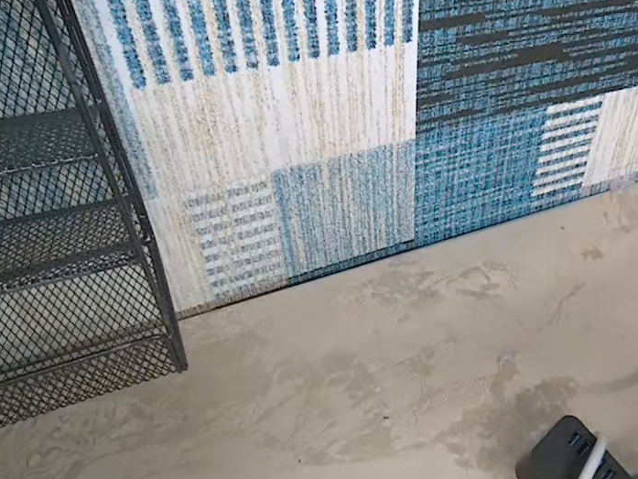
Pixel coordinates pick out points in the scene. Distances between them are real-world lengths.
distance between point x=256, y=285 and point x=369, y=38: 22 centimeters
distance between point x=389, y=103 and point x=461, y=397: 23 centimeters
distance between point x=439, y=391 and point x=126, y=435: 23 centimeters
point x=439, y=391 z-depth: 48 centimeters
point x=369, y=38 depth: 47 centimeters
